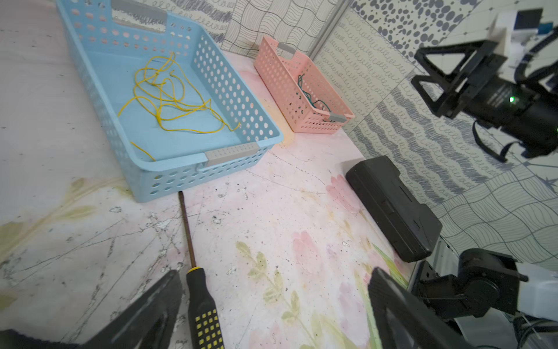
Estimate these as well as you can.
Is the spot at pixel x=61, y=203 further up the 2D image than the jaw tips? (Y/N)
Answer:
Y.
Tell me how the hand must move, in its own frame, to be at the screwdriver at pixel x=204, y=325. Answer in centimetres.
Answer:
In the gripper frame, the offset from the fingertips to the screwdriver at pixel x=204, y=325 is 6.4 centimetres left, 11.0 centimetres down and 3.7 centimetres forward.
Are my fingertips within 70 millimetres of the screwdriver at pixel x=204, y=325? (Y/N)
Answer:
N
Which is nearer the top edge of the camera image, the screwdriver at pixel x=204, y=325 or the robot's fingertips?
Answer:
The robot's fingertips are closer to the top edge than the screwdriver at pixel x=204, y=325.
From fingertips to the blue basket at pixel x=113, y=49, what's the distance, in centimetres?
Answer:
From the end effector fingertips to the blue basket at pixel x=113, y=49 it is 42.4 centimetres.
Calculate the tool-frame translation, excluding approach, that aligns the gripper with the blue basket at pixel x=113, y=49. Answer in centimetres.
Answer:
To center the blue basket at pixel x=113, y=49 on the tool axis, the gripper moves 26.7 centimetres left and 10.9 centimetres up.
